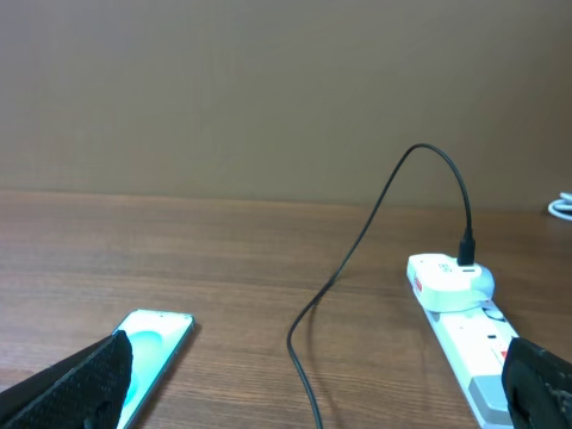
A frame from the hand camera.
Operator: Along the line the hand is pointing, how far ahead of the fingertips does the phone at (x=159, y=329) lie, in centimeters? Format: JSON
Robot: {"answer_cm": 20.7}
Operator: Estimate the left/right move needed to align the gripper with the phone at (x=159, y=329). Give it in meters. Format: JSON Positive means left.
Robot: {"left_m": 0.149}
